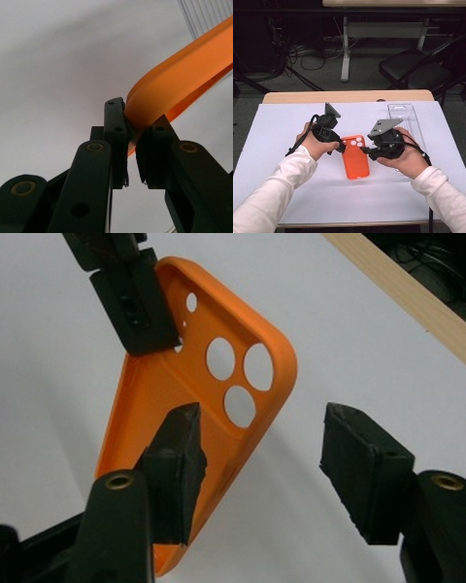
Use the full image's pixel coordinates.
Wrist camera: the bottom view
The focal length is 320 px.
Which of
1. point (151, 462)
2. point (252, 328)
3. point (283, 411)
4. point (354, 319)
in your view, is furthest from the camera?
point (354, 319)

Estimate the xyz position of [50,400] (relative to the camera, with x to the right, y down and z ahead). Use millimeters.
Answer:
(-145, -6, 251)

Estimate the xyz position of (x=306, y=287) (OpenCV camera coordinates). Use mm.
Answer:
(86, -139, 365)

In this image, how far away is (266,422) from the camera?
0.11 meters

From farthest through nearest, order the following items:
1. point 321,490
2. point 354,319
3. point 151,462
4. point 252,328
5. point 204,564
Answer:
point 354,319 > point 321,490 > point 204,564 > point 252,328 > point 151,462

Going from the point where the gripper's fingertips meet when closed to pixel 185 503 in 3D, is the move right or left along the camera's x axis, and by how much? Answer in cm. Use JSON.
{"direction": "left", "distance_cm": 2.1}

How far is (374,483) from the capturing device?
0.07 metres

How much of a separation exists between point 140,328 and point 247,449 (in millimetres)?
64

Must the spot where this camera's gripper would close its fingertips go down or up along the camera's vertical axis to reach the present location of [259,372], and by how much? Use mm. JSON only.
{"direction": "up", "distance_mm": 40}

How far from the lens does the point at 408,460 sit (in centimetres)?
6.9

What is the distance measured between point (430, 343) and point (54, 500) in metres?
0.39

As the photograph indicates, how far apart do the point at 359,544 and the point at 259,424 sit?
0.568ft

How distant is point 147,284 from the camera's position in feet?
0.39

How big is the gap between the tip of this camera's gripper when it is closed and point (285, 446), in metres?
0.15

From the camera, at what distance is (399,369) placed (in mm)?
322

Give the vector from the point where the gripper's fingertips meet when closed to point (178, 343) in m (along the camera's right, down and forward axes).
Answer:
(-0.033, -0.034, 0.021)

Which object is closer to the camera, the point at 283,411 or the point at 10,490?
the point at 10,490

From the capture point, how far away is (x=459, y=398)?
313mm

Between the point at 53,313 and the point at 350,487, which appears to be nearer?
the point at 350,487

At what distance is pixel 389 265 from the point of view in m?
0.45

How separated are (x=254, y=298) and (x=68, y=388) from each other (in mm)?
205

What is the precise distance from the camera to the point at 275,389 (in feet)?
0.33

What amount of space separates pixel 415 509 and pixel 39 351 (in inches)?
11.73

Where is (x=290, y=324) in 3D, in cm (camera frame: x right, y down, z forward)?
(6.1, -8.8, 33.2)

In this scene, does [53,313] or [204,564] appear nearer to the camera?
[204,564]

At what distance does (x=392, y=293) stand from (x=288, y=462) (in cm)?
30.6

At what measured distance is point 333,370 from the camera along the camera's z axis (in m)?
0.31
